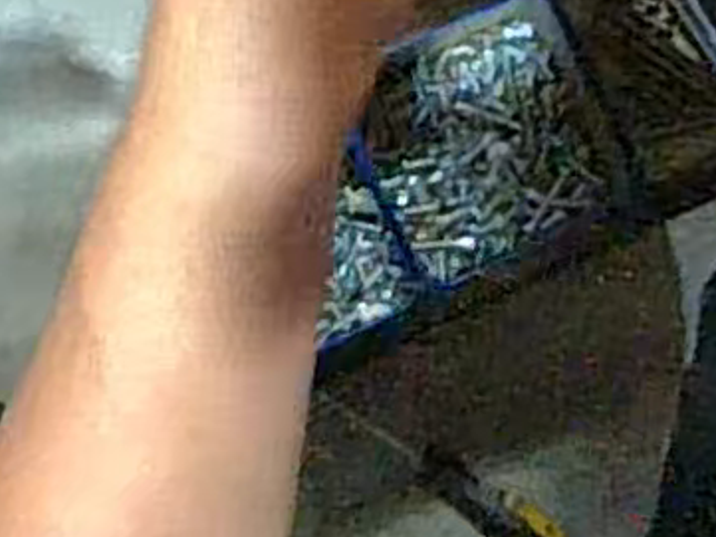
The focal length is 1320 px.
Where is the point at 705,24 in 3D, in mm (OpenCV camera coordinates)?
(189, -131, 717)

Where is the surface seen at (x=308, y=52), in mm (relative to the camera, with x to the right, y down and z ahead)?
(-8, -35, 224)

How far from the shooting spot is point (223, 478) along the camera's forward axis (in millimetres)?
312

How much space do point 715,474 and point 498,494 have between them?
248 mm

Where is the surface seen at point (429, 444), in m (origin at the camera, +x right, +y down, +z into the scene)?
(0.045, 0.108, 0.799)

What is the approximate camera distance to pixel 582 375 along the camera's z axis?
78.7cm

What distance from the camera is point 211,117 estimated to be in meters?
0.239

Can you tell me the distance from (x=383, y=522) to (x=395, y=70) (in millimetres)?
277

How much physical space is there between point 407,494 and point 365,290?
0.171 metres

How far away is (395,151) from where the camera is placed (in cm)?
70.3

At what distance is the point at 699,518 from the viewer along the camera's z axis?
1.863ft

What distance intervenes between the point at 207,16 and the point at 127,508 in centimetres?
12.8

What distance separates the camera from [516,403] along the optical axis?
0.794 m

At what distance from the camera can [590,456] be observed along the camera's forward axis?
2.597 feet

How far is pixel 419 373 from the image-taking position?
79.2cm

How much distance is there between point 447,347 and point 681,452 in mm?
234

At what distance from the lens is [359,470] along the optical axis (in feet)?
2.614
